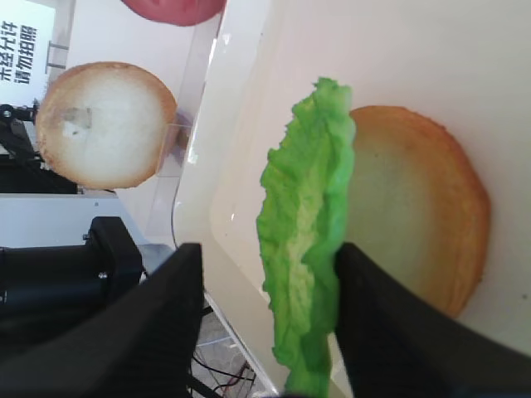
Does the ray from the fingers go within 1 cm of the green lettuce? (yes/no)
No.
